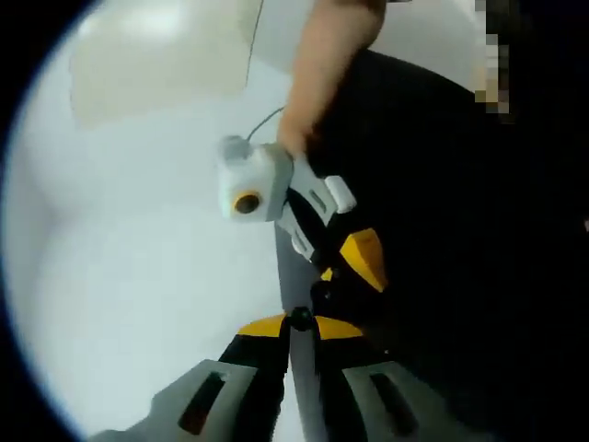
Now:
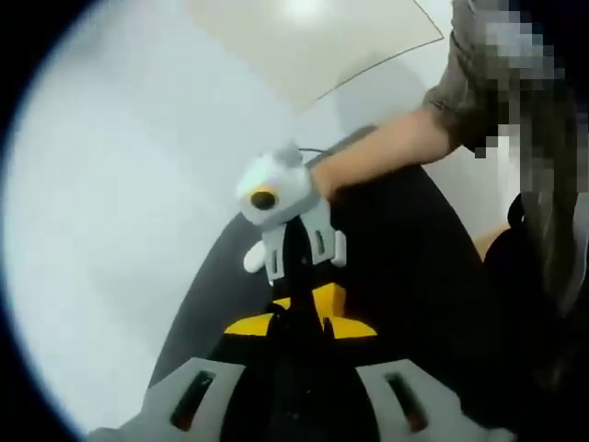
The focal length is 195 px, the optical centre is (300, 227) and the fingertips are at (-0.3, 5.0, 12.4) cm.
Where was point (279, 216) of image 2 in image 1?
[275, 202]
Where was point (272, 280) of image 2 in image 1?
[309, 258]
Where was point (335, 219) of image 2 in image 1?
[315, 167]
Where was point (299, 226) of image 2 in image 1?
[297, 196]
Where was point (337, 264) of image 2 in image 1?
[345, 211]
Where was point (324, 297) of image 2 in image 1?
[351, 252]
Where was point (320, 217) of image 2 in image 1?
[304, 176]
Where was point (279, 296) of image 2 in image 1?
[324, 269]
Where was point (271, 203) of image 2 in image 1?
[256, 200]
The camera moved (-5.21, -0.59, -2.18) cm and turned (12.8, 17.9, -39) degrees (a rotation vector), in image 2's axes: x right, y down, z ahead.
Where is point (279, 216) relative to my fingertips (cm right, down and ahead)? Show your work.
Same point in image 1: (275, 202)
Lens distortion: small
Without the rotation = (275, 202) rotated by (-12.8, -17.9, 39) degrees = (223, 211)
Disparity in x = 223 - 279 = -56 px
Pixels from centre = 223 - 300 = -77 px
Depth = (focal length × move right - pixels from centre × move ahead) / disparity = (195 × (-5.21) - (-77) × (-2.18)) / (-56) = (-1015.95 - 167.86) / (-56) = -1183.81 / (-56) = 21.1 cm
Right of the camera = (x - centre x) × depth / focal length = (279 - 300) × 21.1 / 195 = -2.3 cm
Down from the camera = (y - centre y) × depth / focal length = (216 - 227) × 21.1 / 195 = -1.2 cm
From the fingertips = (right, down, depth) - fingertips = (-2.3, -1.2, 21.1) - (-0.3, 5.0, 12.4) = (-2.0, -6.2, 8.7) cm
If I closed now, would that point be between the fingertips? no
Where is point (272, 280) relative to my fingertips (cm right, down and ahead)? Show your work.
Same point in image 1: (309, 258)
Lens distortion: small
Without the rotation = (309, 258) rotated by (-12.8, -17.9, 39) degrees = (210, 282)
Disparity in x = 210 - 272 = -62 px
Pixels from centre = 210 - 300 = -90 px
Depth = (focal length × move right - pixels from centre × move ahead) / disparity = (195 × (-5.21) - (-90) × (-2.18)) / (-62) = (-1015.95 - 196.2) / (-62) = -1212.15 / (-62) = 19.6 cm
Right of the camera ≈ -2.9 cm
Down from the camera ≈ 5.5 cm
From the fingertips = (right, down, depth) - fingertips = (-2.9, 5.5, 19.6) - (-0.3, 5.0, 12.4) = (-2.6, 0.5, 7.2) cm
If I closed now, would that point be between the fingertips? no
